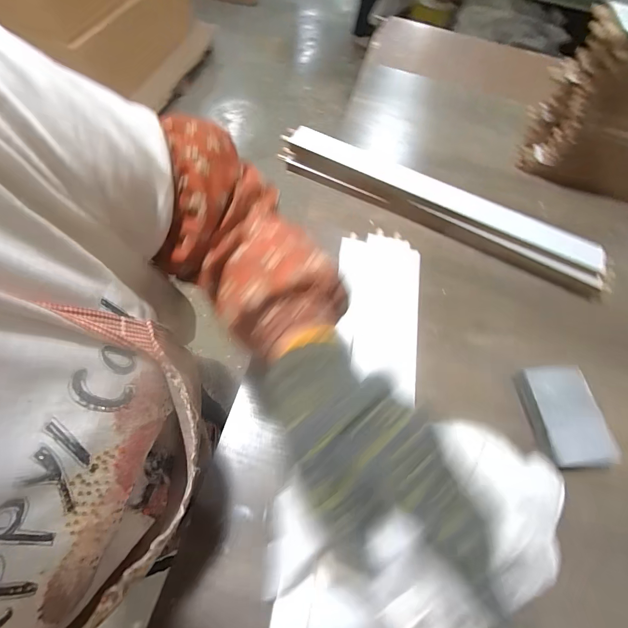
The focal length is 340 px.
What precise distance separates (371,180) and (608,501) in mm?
459

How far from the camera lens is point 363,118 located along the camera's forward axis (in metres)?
0.627

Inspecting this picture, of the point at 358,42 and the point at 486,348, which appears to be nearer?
the point at 486,348

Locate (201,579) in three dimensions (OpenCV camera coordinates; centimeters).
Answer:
(-9.3, 22.0, 28.3)

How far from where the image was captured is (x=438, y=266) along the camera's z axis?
0.455 m

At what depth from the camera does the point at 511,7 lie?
54.09 inches

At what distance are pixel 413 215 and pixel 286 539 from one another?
0.426m

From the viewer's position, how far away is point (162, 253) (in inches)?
9.71

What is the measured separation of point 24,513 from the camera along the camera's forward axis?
159 millimetres

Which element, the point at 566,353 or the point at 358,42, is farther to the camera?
the point at 358,42

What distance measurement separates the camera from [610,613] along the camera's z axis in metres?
0.301

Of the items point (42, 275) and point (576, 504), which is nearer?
point (42, 275)

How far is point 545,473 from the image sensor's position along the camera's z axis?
0.297 meters

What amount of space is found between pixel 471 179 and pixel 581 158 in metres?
0.156

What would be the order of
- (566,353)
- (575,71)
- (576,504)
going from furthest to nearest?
(575,71), (566,353), (576,504)

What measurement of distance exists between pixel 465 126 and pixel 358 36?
2.131m

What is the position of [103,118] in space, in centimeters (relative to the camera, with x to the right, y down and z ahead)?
(-11.2, -10.4, 17.8)

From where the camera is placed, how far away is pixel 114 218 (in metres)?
0.195

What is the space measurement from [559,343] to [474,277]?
5.08 inches

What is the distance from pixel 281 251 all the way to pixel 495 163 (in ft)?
1.797

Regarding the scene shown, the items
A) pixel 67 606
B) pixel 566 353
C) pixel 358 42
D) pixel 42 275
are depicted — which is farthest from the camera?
pixel 358 42

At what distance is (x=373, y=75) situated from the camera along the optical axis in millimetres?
685

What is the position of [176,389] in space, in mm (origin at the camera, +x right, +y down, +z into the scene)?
(-91, 50, 224)
